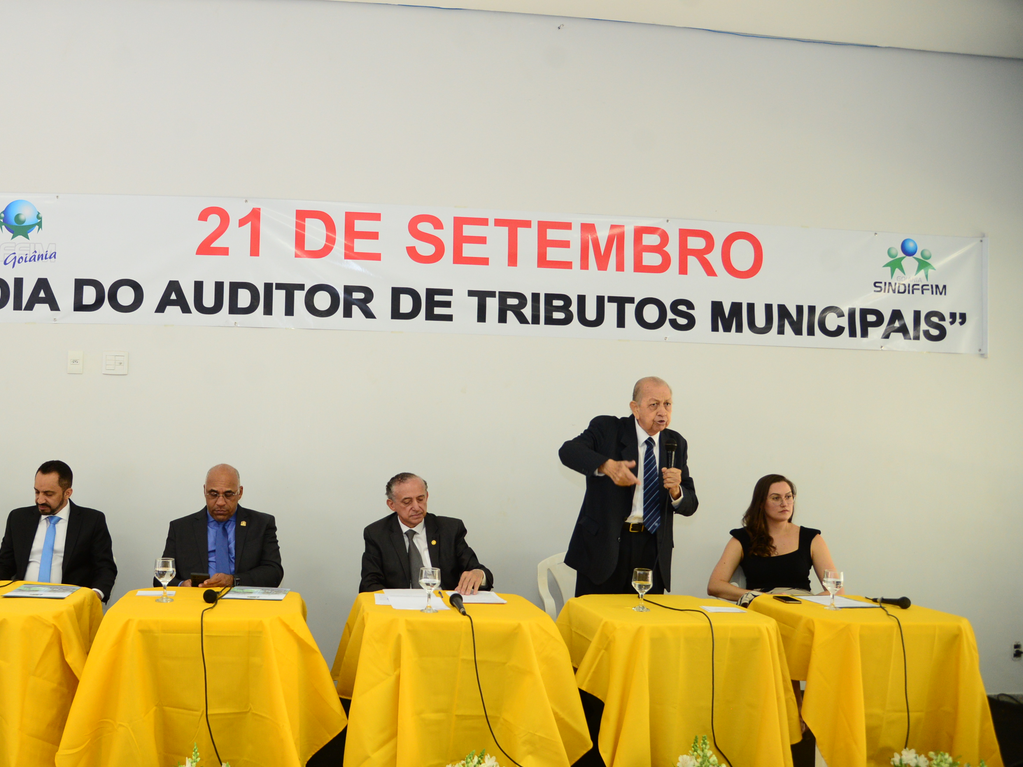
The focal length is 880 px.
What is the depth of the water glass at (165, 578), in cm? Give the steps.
Edge pixels: (165, 557), (165, 602)
Real size ≈ 17.7 cm
Size in pixels = 602 - 557 = 45 px
Depth = focal length · real size / size in pixels = 880 · 17.7 / 45 = 346.1 cm
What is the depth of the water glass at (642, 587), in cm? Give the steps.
Edge pixels: (643, 568), (640, 611)
Real size ≈ 17.2 cm
Size in pixels = √((643 - 640)² + (611 - 568)²) = 43 px
Depth = focal length · real size / size in pixels = 880 · 17.2 / 43 = 352.0 cm
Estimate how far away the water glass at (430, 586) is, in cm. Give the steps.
Edge pixels: (429, 567), (429, 613)
Real size ≈ 17.4 cm
Size in pixels = 613 - 567 = 46 px
Depth = focal length · real size / size in pixels = 880 · 17.4 / 46 = 332.9 cm
